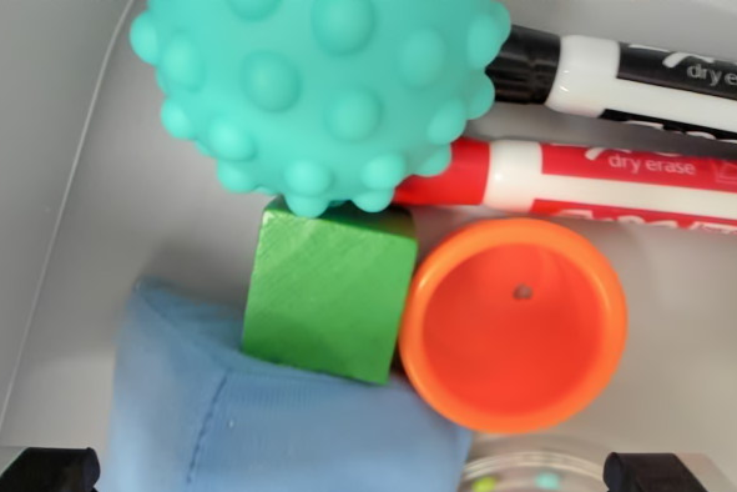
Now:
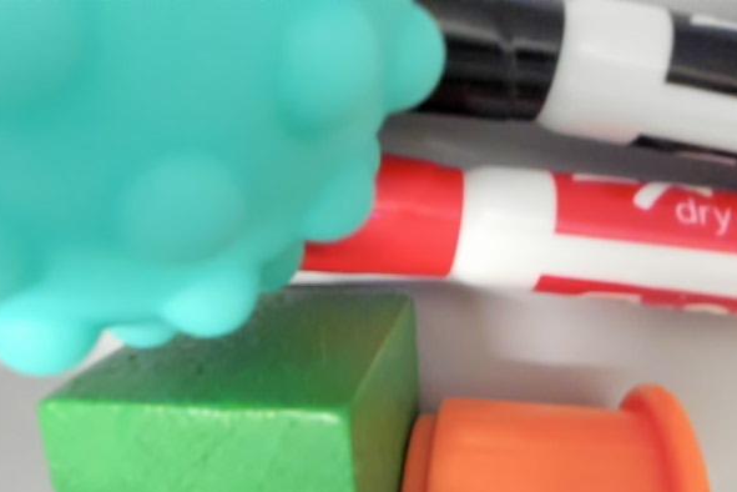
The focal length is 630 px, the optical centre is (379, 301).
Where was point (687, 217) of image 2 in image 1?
[615, 164]
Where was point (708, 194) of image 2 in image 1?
[629, 152]
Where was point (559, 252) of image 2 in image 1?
[544, 185]
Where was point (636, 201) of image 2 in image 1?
[586, 156]
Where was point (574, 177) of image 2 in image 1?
[551, 144]
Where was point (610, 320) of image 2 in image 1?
[579, 233]
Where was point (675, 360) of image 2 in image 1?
[620, 258]
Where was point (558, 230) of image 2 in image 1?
[543, 172]
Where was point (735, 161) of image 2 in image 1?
[645, 133]
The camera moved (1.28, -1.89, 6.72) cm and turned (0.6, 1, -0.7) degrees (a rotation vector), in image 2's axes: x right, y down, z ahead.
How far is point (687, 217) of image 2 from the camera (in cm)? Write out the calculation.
Same point in image 1: (615, 164)
Lens distortion: small
Corrected for the turn = (615, 164) rotated by (-0.6, -1, 0.7) degrees = (604, 175)
Parallax in x = 604 - 687 = -83 px
Pixels from centre = 604 - 379 = 225 px
Depth = (focal length × move right - pixels from centre × move ahead) / parallax = (630 × 1.28 - 225 × 6.72) / (-83) = (806.4 - 1512) / (-83) = -705.6 / (-83) = 8.5 cm
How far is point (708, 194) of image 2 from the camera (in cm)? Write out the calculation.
Same point in image 1: (629, 152)
Lens distortion: small
Corrected for the turn = (629, 152) rotated by (-0.6, -1, 0.7) degrees = (618, 163)
Parallax in x = 618 - 708 = -90 px
Pixels from centre = 618 - 379 = 239 px
Depth = (focal length × move right - pixels from centre × move ahead) / parallax = (630 × 1.28 - 239 × 6.72) / (-90) = (806.4 - 1606.08) / (-90) = -799.68 / (-90) = 8.9 cm
